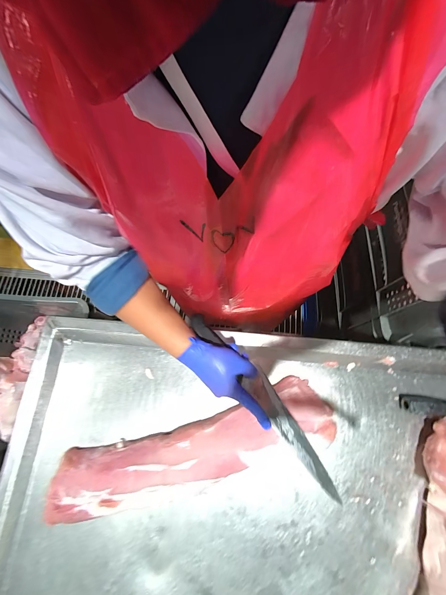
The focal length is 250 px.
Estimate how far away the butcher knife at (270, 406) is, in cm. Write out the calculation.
Edges: (191, 315), (341, 500)
Physical size across the view ≈ 39.3 cm
Apparent size = sqrt((341 - 191)^2 + (500 - 315)^2) = 238 px
Depth = focal length * physical size / apparent size = 250 * 39.3 / 238 = 41.3 cm
